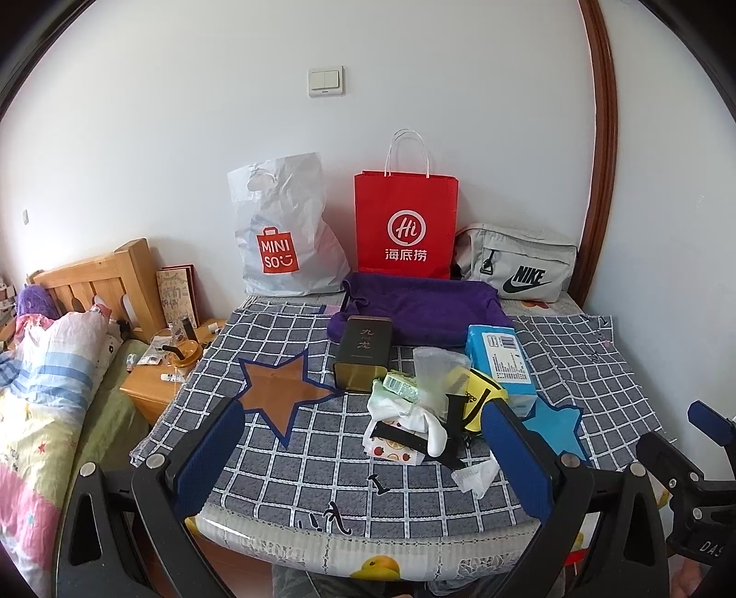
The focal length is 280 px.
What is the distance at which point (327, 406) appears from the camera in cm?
40.2

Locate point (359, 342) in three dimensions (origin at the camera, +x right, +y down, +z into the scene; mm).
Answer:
(-6, 34, 428)

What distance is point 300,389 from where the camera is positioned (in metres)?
0.42

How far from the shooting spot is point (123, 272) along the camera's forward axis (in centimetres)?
68.0

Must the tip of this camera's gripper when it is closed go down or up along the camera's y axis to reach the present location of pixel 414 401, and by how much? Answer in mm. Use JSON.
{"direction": "down", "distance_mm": 67}

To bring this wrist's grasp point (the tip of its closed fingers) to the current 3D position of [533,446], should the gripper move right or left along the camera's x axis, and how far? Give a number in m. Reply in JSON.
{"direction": "right", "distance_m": 0.054}

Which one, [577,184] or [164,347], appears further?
[577,184]

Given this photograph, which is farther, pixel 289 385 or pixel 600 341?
pixel 600 341

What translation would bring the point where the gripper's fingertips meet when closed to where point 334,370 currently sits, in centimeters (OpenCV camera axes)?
(-4.3, 4.0, 27.7)

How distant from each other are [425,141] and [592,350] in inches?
25.06

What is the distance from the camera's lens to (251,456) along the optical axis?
0.32m

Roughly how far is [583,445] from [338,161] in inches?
30.82

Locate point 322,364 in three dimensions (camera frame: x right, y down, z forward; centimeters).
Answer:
(-6.9, 7.4, 46.8)

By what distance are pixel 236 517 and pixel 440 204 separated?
0.66 m

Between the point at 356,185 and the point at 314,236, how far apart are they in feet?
0.49

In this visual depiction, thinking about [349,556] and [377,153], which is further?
[377,153]

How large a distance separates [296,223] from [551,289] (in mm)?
642

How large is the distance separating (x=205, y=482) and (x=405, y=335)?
0.45 metres

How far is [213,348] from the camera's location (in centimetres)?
49.2

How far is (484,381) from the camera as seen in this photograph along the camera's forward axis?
35.2cm

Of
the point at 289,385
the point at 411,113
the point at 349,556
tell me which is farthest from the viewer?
the point at 411,113

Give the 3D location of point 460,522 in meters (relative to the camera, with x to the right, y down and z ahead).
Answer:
(0.110, 0.231, 0.247)

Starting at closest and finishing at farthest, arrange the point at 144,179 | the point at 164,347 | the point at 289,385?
the point at 289,385, the point at 164,347, the point at 144,179

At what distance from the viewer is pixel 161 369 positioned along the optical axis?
66.6 cm

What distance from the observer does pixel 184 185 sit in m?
0.65

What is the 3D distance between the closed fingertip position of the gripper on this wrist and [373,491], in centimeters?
23.2

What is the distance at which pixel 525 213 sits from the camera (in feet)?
2.19
